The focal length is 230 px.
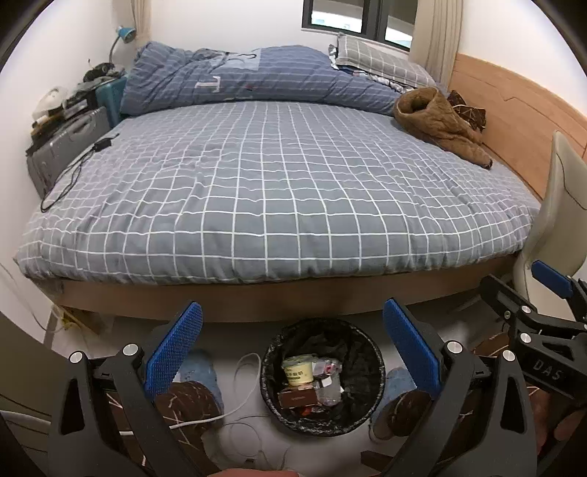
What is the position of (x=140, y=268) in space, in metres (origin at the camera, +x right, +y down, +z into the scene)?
(-0.246, 0.044, 0.308)

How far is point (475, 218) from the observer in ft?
1.322

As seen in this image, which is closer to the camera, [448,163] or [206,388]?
[206,388]

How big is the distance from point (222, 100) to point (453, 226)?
43.09 inches

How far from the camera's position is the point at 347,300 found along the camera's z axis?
466 millimetres

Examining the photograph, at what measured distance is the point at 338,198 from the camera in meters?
0.387

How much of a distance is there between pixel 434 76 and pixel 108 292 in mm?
2044

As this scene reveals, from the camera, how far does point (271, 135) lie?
601 mm

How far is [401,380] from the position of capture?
0.569m

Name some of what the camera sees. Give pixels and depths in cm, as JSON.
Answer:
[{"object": "brown garment", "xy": [437, 123], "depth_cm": 67.2}, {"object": "grey checked sheet", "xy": [275, 191], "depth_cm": 39.7}, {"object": "brown box", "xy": [297, 398], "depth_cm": 43.0}, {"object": "yellow cup", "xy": [299, 372], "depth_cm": 49.4}, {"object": "blue duvet", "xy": [257, 79], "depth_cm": 84.8}]

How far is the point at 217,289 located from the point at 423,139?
933 mm

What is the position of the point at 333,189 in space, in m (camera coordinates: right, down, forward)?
(0.078, -0.096, 0.409)

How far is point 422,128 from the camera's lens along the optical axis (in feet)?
2.384

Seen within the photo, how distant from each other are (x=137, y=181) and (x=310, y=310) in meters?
0.475

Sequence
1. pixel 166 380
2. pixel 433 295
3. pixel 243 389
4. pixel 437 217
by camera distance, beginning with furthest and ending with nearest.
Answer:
1. pixel 243 389
2. pixel 433 295
3. pixel 437 217
4. pixel 166 380

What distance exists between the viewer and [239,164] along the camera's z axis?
457 millimetres

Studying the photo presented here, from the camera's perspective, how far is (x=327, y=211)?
1.188ft

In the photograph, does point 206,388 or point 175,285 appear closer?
point 175,285
